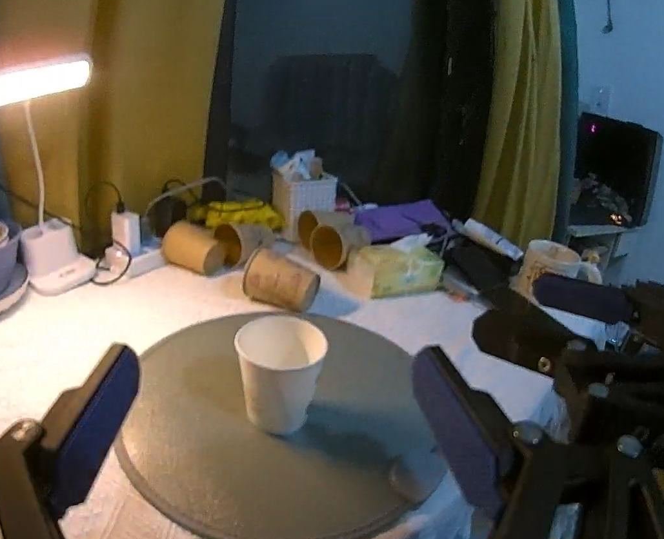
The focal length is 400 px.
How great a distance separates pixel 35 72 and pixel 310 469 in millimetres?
459

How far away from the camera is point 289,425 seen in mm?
310

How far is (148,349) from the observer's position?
38.9 centimetres

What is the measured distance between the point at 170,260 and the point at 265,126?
40.0 cm

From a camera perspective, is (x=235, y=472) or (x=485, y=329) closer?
(x=485, y=329)

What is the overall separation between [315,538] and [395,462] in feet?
0.30

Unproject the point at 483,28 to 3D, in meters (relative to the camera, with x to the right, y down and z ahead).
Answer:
(0.536, -0.777, 1.072)

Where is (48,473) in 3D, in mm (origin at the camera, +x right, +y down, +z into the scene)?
(-59, 46, 61)

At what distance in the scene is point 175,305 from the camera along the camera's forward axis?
483 mm

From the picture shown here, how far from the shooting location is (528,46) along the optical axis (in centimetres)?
101.0

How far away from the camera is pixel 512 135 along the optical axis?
44.05 inches

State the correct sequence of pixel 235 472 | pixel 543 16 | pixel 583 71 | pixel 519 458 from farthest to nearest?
pixel 583 71, pixel 543 16, pixel 235 472, pixel 519 458

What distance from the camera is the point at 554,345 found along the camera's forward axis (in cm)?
12.8

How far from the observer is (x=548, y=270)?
1.805ft

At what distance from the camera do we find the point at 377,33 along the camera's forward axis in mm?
1023

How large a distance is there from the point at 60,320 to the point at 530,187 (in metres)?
1.26

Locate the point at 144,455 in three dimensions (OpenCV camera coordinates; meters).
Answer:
(-0.142, 0.151, 0.263)

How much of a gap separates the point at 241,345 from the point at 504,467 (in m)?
0.26

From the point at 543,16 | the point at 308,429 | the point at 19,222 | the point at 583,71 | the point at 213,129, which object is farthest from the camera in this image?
the point at 583,71

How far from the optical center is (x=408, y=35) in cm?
114.8

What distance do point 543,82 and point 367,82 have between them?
0.60 meters

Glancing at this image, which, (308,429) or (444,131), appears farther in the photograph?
(444,131)

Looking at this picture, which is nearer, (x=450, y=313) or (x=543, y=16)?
(x=450, y=313)
